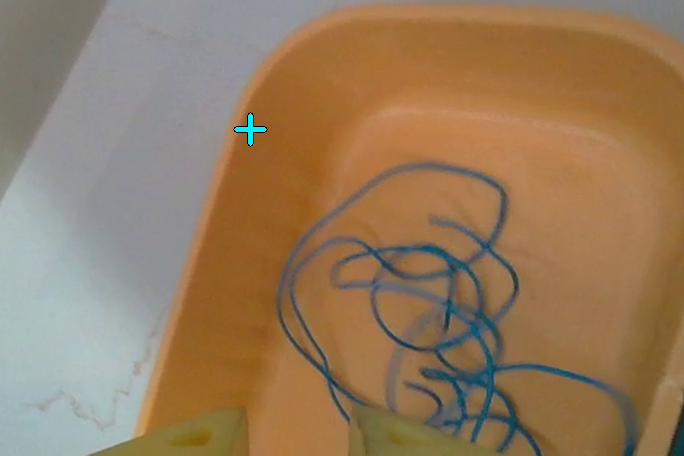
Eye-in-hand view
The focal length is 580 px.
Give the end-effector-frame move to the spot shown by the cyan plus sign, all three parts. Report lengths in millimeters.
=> The spot shown by the cyan plus sign is 19 millimetres to the left, 7 millimetres up and 150 millimetres forward.
